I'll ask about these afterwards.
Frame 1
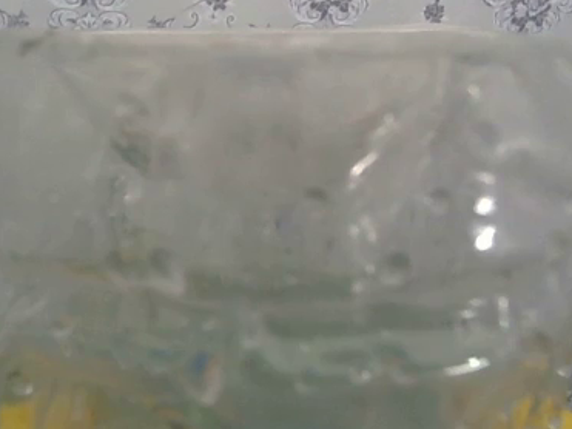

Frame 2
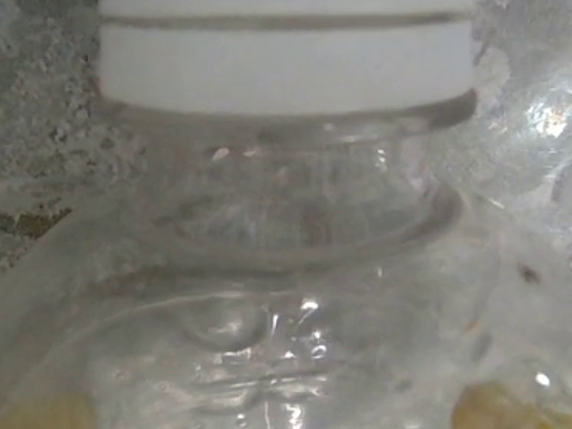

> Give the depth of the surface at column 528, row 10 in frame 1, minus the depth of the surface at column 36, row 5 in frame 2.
256 millimetres
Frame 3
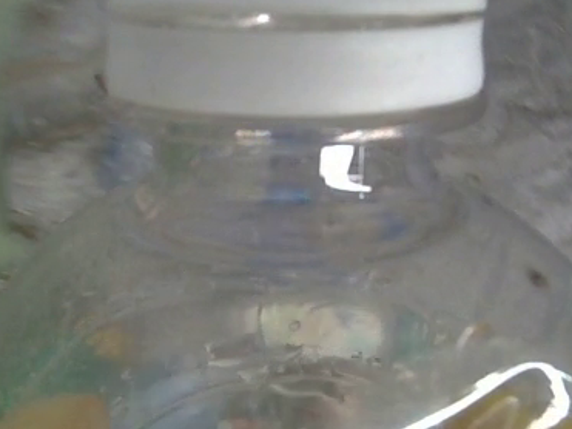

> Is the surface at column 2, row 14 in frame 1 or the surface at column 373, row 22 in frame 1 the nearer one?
The surface at column 2, row 14 in frame 1
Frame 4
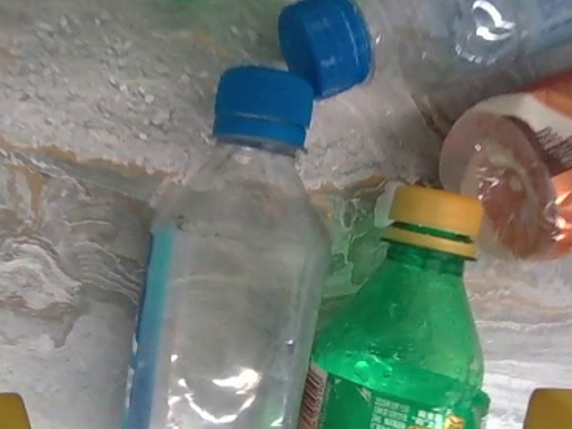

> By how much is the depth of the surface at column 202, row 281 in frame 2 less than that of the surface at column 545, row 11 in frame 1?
251 millimetres
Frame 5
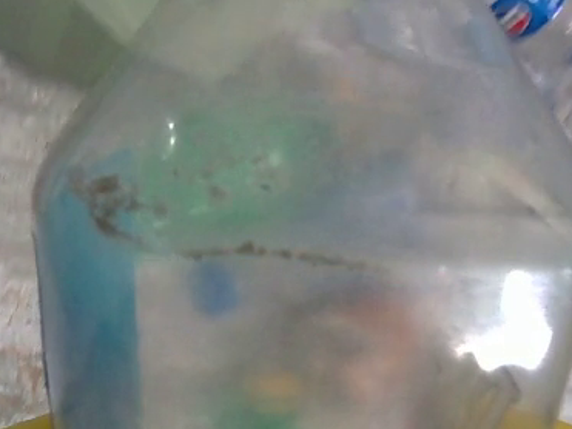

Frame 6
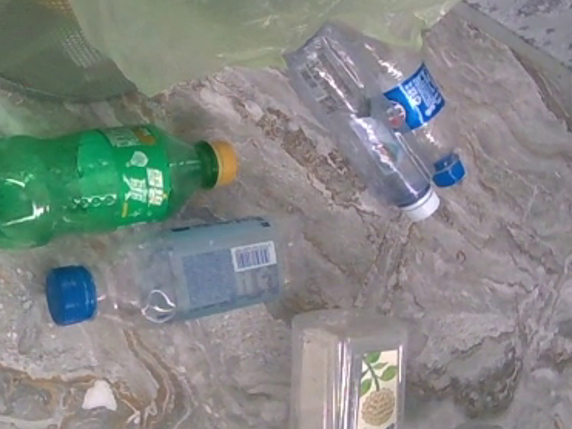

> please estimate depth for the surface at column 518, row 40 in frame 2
91 millimetres
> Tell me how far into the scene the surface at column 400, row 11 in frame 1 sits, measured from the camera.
313 millimetres
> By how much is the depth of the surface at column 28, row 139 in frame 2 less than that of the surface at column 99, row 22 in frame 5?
171 millimetres
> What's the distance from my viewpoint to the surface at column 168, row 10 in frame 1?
283 millimetres
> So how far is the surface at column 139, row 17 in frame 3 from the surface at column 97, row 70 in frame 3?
359 millimetres
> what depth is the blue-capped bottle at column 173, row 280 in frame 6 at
347 millimetres
